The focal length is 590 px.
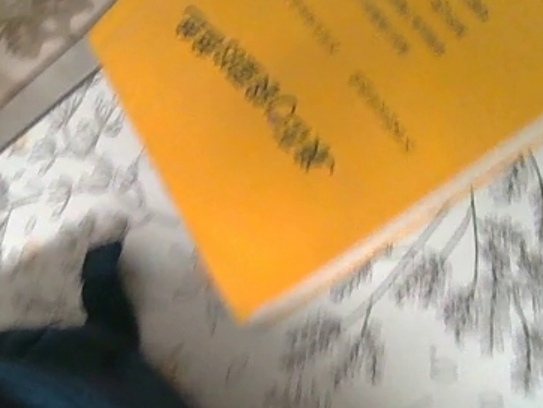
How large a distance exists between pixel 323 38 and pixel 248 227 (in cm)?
6.5

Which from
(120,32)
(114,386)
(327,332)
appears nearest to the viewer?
(114,386)

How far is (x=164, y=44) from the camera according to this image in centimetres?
22.2

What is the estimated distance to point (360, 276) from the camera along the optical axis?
0.632 feet

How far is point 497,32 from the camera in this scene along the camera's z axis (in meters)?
0.17

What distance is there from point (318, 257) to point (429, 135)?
0.05 m

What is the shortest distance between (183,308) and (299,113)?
3.26 inches

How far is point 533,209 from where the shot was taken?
177 millimetres

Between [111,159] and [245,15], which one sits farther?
[111,159]

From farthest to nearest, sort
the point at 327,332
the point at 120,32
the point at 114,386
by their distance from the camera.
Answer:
the point at 120,32, the point at 327,332, the point at 114,386

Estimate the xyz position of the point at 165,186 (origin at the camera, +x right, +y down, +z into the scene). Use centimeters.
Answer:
(-4.2, -0.7, 22.9)

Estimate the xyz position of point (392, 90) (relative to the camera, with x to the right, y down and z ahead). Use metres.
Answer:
(0.035, -0.033, 0.182)

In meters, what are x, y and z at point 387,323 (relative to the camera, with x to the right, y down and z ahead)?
(0.036, 0.038, 0.187)

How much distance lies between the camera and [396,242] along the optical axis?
0.624 feet

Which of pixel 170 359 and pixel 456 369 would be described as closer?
pixel 456 369

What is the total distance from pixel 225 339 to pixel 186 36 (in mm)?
111

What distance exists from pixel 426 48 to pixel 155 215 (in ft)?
0.37

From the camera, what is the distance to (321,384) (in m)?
0.19

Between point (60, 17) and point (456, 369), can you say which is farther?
point (60, 17)

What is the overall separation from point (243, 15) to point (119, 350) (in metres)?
0.12

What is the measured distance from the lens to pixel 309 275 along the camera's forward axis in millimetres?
182

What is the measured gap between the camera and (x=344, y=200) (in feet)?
0.59

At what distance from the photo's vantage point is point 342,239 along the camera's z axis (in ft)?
0.59
